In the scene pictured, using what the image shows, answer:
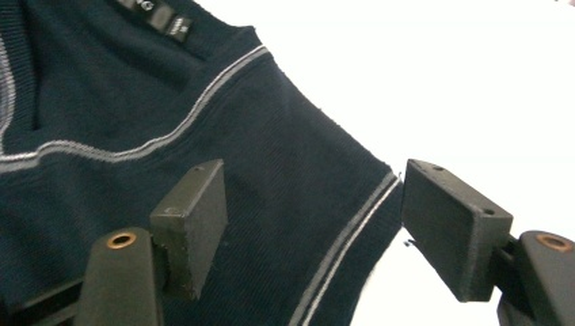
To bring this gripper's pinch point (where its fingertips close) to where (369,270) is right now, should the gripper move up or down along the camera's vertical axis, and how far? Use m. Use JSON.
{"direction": "down", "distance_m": 0.042}

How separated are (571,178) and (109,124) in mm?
262

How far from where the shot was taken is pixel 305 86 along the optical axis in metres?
0.20

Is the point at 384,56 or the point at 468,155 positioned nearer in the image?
the point at 468,155

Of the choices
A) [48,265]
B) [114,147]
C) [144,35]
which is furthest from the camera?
[144,35]

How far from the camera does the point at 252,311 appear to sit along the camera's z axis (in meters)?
0.13

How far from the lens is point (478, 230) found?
0.07m

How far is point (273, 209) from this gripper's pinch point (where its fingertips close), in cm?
3.8

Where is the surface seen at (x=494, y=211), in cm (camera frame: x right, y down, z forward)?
(4.9, 1.1, 6.9)

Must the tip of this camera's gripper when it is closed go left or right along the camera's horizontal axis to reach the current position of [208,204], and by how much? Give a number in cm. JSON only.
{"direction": "left", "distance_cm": 3.2}

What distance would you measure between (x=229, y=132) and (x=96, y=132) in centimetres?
7.7

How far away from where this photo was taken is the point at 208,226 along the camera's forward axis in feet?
0.28

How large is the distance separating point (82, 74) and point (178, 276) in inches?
6.74

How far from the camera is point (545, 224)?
14.9 centimetres

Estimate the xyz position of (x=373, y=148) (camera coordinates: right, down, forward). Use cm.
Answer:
(5.1, -0.9, 17.3)

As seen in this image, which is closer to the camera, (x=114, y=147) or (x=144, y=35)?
(x=114, y=147)

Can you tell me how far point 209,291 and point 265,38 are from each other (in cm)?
17.8

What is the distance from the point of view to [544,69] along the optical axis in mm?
202

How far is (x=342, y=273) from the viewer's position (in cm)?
13.3

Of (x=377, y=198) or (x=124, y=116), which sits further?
(x=124, y=116)

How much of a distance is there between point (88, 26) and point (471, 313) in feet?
0.87

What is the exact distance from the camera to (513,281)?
0.06 meters

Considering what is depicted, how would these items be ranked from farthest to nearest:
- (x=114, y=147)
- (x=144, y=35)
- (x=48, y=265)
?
(x=144, y=35) > (x=114, y=147) > (x=48, y=265)

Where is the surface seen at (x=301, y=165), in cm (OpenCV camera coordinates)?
(0.8, 0.1, 15.4)

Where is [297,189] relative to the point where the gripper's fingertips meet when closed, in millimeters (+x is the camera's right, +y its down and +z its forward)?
(-3, 5, 37)

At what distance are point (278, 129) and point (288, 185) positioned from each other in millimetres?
31

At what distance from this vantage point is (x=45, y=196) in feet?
0.48
